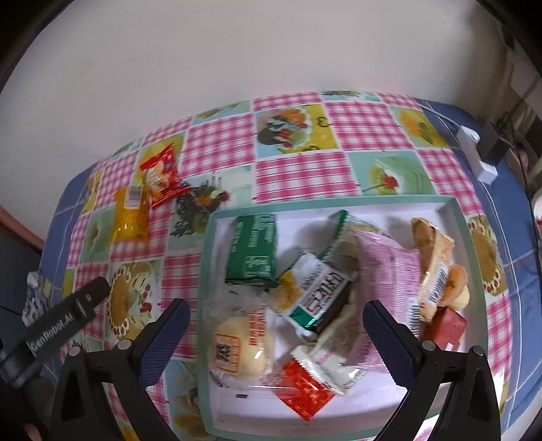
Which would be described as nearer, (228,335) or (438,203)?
(228,335)

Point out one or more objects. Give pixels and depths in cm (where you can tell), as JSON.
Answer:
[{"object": "pink pack", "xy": [396, 267], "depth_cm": 12.4}, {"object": "dark plug", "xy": [494, 145]}, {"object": "round bun pack", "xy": [242, 345], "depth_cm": 13.8}, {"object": "green pack", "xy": [252, 253], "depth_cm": 18.1}, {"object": "red sachet", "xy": [303, 393], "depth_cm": 14.7}]

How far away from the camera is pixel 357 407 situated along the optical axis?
138mm

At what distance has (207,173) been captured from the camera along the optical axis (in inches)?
11.15

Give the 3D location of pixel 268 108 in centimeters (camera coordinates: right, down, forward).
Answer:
(-1.1, -23.0, 31.6)

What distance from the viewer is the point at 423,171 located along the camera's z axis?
0.230m

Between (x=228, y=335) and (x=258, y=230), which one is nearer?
(x=228, y=335)

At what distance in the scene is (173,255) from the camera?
0.781 feet

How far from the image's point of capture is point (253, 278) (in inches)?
6.67

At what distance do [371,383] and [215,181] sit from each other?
0.305m

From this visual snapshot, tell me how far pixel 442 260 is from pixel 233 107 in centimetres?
40.2

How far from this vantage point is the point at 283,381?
136mm

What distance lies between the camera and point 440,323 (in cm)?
13.4

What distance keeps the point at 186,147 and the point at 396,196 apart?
32.7 centimetres

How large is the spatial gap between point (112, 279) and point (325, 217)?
31.2 centimetres

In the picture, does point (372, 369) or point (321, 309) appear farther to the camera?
point (321, 309)

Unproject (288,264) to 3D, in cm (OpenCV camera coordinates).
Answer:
(1.4, 2.5, 20.8)

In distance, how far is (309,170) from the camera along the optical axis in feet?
0.840
